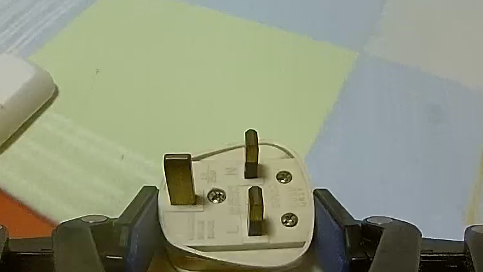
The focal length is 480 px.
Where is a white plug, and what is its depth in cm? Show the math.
Location: (235, 208)
Opposite edges: (162, 229), (310, 187)
Span in the image = √((310 − 162)² + (229 − 187)²) = 154 px
Real span ≈ 4.4 cm
Depth = focal length × real span ÷ span in the image = 480 × 4.4 ÷ 154 = 13.7 cm
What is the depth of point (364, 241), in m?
0.100
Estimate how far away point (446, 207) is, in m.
0.170
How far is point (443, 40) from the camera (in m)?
0.241
